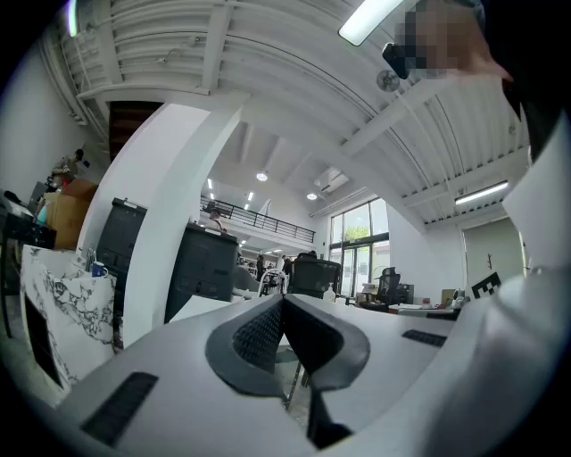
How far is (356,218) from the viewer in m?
5.51

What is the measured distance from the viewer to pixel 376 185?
193.4cm

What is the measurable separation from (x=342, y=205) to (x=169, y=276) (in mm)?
6495

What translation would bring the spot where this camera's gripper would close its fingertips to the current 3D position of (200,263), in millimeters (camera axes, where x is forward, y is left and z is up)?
(832, 646, -212)

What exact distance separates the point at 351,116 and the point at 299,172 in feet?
14.79

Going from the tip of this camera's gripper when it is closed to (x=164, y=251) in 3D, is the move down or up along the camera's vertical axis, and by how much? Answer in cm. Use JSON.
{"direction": "down", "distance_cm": 7.6}

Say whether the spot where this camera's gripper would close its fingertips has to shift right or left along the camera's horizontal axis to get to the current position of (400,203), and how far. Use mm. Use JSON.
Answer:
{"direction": "right", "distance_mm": 2436}

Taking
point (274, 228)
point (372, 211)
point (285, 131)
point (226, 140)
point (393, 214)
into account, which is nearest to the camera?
point (226, 140)

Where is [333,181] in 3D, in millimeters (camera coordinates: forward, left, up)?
(5428, -2187, 2073)

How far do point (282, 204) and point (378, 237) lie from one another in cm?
460.1

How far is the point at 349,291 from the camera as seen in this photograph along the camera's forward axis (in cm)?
495.0

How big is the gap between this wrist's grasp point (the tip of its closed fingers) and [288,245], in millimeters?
6820

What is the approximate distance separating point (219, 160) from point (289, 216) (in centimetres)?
435.8

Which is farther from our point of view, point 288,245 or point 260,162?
point 288,245

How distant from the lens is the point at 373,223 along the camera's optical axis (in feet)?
15.39

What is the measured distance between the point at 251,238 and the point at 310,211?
3610 mm

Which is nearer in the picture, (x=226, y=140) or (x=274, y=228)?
(x=226, y=140)

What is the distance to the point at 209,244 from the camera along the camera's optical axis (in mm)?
1007

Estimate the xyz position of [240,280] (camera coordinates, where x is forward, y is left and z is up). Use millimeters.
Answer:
(1493, 491, -600)

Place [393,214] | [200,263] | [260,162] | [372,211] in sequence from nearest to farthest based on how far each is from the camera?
[200,263] → [393,214] → [372,211] → [260,162]

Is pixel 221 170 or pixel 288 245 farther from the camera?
pixel 288 245

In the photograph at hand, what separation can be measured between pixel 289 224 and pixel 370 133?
586.8 cm

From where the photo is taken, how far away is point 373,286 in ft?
11.79

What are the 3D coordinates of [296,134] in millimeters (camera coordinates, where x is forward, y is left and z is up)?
(1442, -174, 1164)

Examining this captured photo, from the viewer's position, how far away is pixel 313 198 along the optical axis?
6532 mm

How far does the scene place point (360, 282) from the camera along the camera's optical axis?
15.148ft

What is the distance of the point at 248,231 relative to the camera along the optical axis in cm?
614.1
